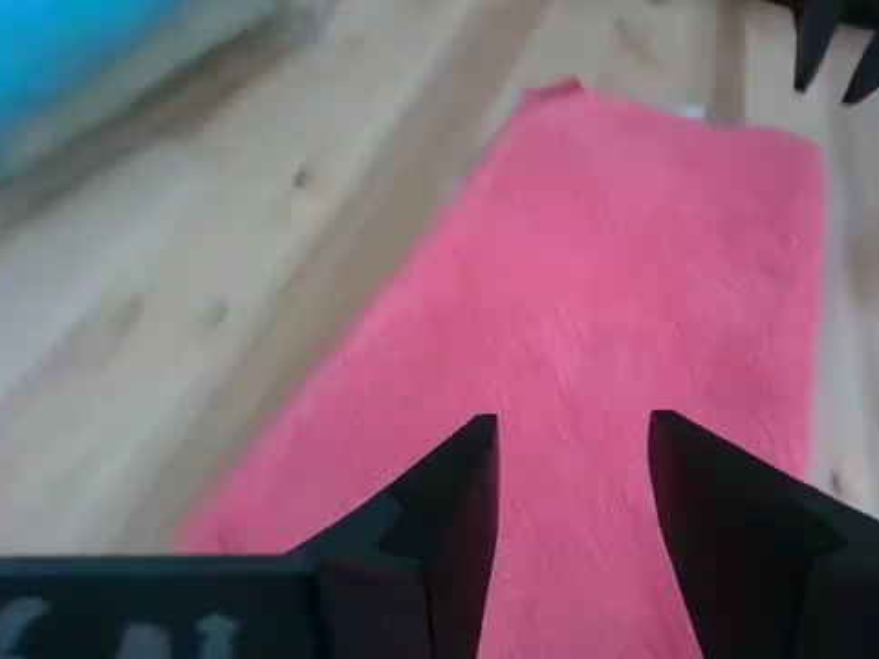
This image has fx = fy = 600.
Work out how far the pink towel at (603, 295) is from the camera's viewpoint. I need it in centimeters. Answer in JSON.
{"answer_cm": 23.5}
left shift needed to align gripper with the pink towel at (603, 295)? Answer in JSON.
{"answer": false}
